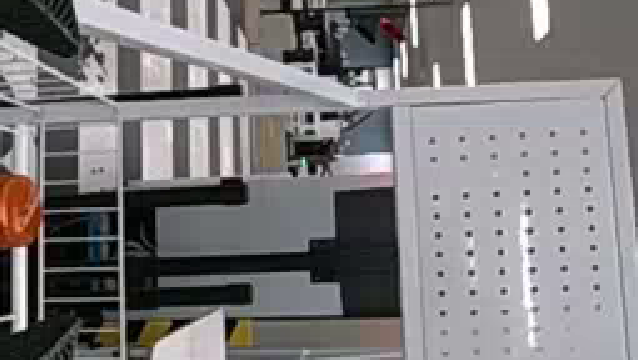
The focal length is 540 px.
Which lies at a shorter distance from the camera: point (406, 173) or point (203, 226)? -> point (406, 173)
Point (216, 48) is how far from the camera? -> 34.2 centimeters
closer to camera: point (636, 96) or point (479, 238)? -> point (479, 238)
